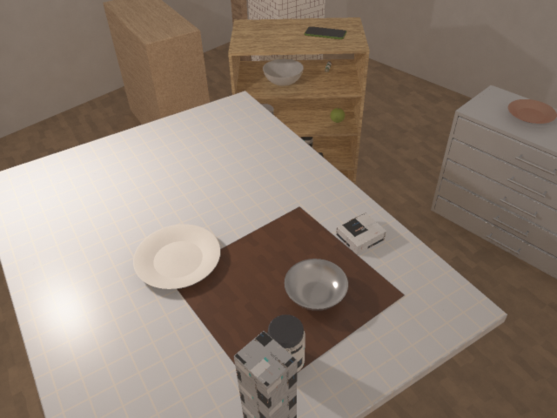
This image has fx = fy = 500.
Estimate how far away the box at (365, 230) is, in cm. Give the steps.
Physical size ≈ 9.1 cm
Endpoints: (344, 242), (378, 224)
Apparent size = √((378 − 344)² + (242 − 224)²) = 38 px
Depth = focal length × physical size ÷ apparent size = 500 × 9.1 ÷ 38 = 119.7 cm
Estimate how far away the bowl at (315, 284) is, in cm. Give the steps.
Physical size ≈ 13.0 cm
Endpoints: (285, 284), (347, 284)
Apparent size = 347 − 285 = 62 px
Depth = focal length × physical size ÷ apparent size = 500 × 13.0 ÷ 62 = 104.8 cm
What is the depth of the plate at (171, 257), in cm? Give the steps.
Physical size ≈ 19.2 cm
Endpoints: (133, 265), (219, 248)
Apparent size = √((219 − 133)² + (265 − 248)²) = 88 px
Depth = focal length × physical size ÷ apparent size = 500 × 19.2 ÷ 88 = 109.1 cm
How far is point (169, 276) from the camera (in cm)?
108.6
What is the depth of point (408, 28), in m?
3.410
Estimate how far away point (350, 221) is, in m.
1.166
